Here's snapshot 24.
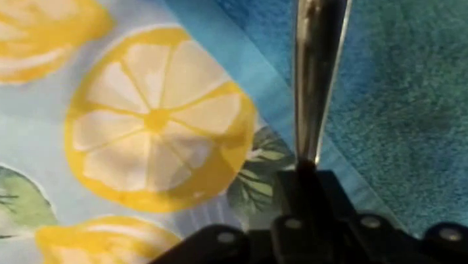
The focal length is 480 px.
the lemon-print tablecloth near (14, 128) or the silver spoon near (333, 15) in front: The silver spoon
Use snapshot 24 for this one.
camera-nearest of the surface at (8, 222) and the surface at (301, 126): The surface at (301, 126)
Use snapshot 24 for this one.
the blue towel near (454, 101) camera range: 8.1 inches
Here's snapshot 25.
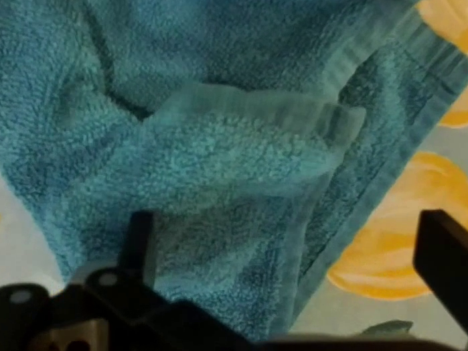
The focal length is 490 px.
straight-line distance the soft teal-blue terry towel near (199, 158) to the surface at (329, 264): 3.3 inches
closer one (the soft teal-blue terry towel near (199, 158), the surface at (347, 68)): The soft teal-blue terry towel near (199, 158)
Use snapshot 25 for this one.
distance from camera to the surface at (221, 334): 3.5 inches
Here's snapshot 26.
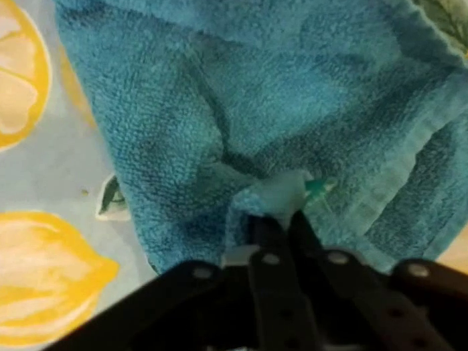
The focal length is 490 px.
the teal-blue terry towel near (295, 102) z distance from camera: 8.3 inches
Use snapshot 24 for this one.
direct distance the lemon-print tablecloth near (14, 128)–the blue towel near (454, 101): 7.0 inches
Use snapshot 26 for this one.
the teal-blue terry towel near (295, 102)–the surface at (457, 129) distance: 3.1 inches
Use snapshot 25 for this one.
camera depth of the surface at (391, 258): 8.8 inches
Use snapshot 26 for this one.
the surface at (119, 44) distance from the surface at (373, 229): 5.5 inches
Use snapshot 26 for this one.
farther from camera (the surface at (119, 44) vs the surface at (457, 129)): The surface at (457, 129)
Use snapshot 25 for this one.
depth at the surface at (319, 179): 7.5 inches
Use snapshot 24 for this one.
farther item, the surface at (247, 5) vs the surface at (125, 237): The surface at (125, 237)
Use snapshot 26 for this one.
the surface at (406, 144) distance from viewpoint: 8.8 inches
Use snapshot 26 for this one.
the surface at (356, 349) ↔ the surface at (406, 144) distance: 5.5 inches
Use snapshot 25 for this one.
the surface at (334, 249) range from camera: 8.5 inches
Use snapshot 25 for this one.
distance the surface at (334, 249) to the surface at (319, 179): 1.6 inches
